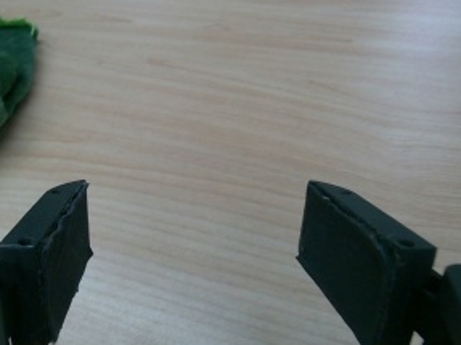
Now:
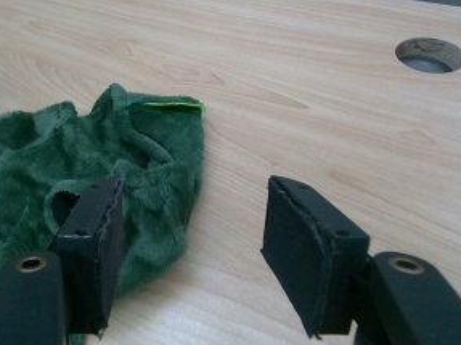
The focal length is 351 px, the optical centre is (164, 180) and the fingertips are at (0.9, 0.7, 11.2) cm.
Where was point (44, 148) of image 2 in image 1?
out of view
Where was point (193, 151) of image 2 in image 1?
[20, 53]
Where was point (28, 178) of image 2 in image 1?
out of view
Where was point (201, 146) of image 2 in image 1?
[29, 50]
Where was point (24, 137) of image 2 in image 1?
out of view
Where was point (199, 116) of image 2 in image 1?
[29, 31]
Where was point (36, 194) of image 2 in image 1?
out of view
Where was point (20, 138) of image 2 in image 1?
out of view
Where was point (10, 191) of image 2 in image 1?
out of view
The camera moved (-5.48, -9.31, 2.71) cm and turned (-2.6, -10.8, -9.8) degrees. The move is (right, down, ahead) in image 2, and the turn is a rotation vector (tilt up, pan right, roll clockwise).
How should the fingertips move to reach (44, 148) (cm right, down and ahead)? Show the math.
In image 1: out of view, so can't triangulate
Depth ≈ 23.7 cm
Right of the camera = (x − centre x) × depth ÷ focal length = (44 − 164) × 23.7 ÷ 351 = -8.1 cm
Down from the camera = (y − centre y) × depth ÷ focal length = (148 − 180) × 23.7 ÷ 351 = -2.2 cm
Offset = (right, down, depth) − fingertips = (-8.1, -2.2, 23.7) − (0.9, 0.7, 11.2) = (-9.0, -2.9, 12.5) cm
Between the fingers? no
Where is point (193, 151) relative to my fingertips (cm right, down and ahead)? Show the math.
In image 1: (20, 53)
Lens distortion: small
Corrected for the turn = (20, 53) rotated by (2.6, 10.8, 9.8) degrees = (114, 25)
Shift in y = 25 − 151 = -126 px
Pixels from centre = 25 − 180 = -155 px
Depth = (focal length × move down − pixels from centre × move ahead) ÷ shift = (351 × (-9.31) − (-155) × 2.71) ÷ (-126) = (-3267.81 − (-420.05)) ÷ (-126) = -2847.76 ÷ (-126) = 22.6 cm
Right of the camera = (x − centre x) × depth ÷ focal length = (193 − 164) × 22.6 ÷ 351 = 1.9 cm
Down from the camera = (y − centre y) × depth ÷ focal length = (151 − 180) × 22.6 ÷ 351 = -1.9 cm
Offset = (right, down, depth) − fingertips = (1.9, -1.9, 22.6) − (0.9, 0.7, 11.2) = (1.0, -2.6, 11.4) cm
Between the fingers? no
